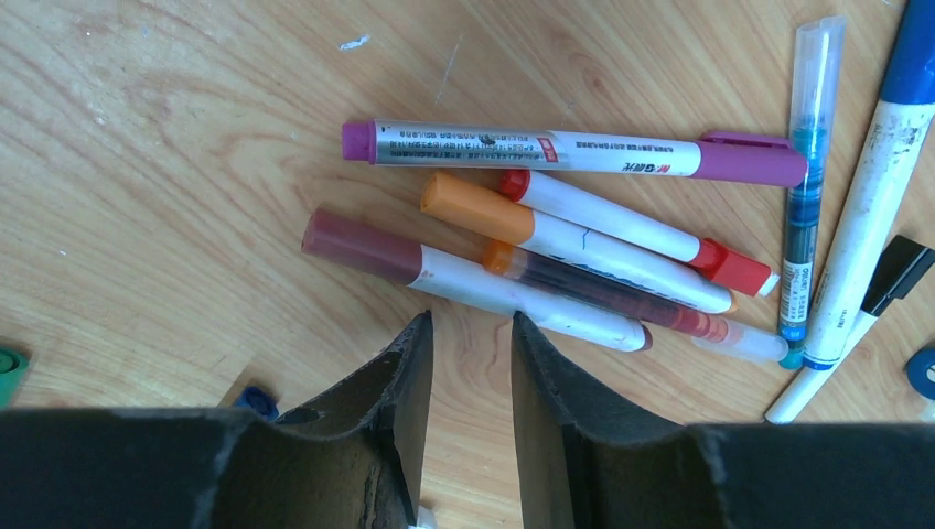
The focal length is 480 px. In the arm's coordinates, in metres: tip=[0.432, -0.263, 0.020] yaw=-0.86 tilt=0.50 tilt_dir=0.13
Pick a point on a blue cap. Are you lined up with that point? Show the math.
Blue cap: pixel (910, 71)
Spot straight below the gripper: (466, 313)
Gap right in the picture ~ 0.136 m
Gap up in the picture ~ 0.075 m
Picture right, in the arm's axes = (cos(yaw), sin(yaw)) = (cos(-0.86), sin(-0.86)) = (0.652, -0.758)
Picture up, in the arm's axes = (-sin(yaw), cos(yaw)) = (0.758, 0.652)
Move = gap right * picture right + gap up * picture up = 0.136 * (0.652, -0.758) + 0.075 * (0.758, 0.652) = (0.146, -0.054) m
Goal = tip + move = (0.432, -0.263) + (0.146, -0.054) = (0.578, -0.317) m
Distance to move = sqrt(0.146**2 + (-0.054)**2) = 0.156 m
Lined up (within 0.02 m)? 0.156 >= 0.02, so no
